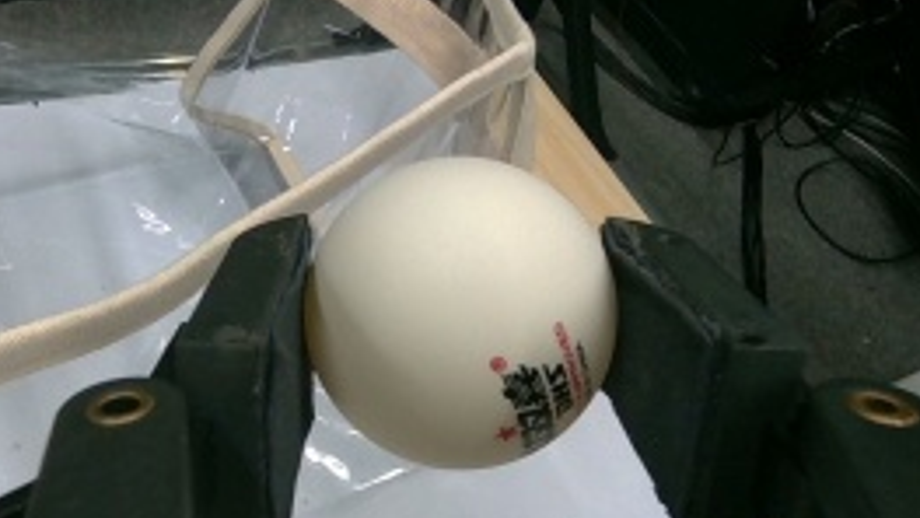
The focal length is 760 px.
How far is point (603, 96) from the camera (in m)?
1.542
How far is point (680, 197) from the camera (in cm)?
141.7
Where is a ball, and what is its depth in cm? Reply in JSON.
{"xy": [460, 306], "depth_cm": 8.2}
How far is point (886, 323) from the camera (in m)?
1.327
